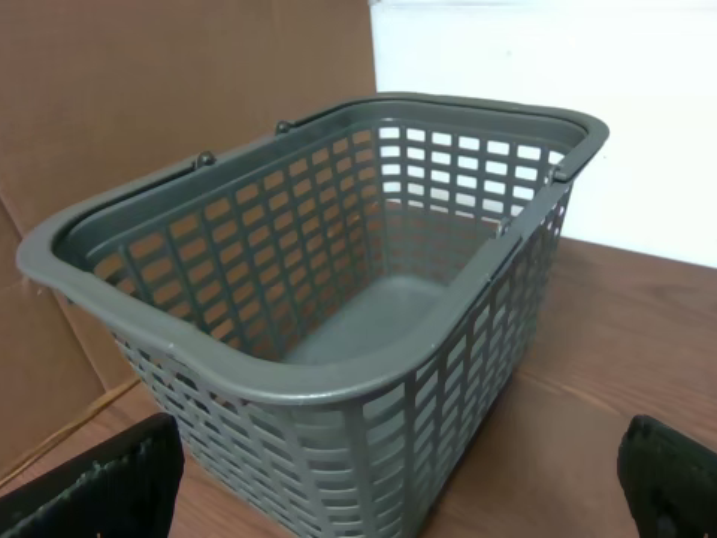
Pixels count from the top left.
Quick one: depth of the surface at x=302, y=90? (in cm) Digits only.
71.4
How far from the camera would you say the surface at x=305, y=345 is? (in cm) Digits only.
58.7
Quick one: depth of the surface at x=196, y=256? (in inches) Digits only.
17.3
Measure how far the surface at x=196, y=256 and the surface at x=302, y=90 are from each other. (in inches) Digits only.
14.8
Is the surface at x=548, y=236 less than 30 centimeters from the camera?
No.
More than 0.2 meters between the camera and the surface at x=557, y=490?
Yes.
